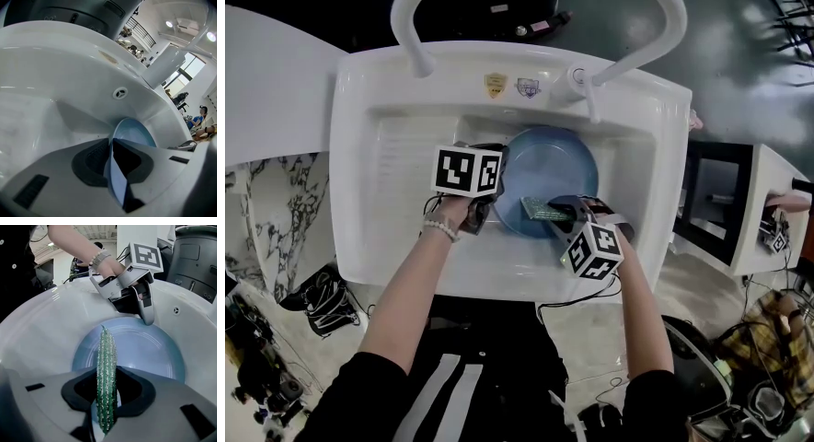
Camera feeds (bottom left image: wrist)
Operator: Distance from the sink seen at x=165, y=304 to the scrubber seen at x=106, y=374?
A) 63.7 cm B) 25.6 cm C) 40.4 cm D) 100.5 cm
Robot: B
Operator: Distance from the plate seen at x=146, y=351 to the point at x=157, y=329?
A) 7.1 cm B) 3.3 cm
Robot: A
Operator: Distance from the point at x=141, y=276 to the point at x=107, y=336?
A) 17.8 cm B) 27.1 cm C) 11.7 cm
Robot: C
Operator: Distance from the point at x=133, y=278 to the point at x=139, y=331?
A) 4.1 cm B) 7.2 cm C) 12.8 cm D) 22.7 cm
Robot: C
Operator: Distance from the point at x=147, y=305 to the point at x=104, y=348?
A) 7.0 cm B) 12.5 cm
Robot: B
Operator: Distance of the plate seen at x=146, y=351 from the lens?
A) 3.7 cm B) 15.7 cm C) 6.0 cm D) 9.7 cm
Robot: B
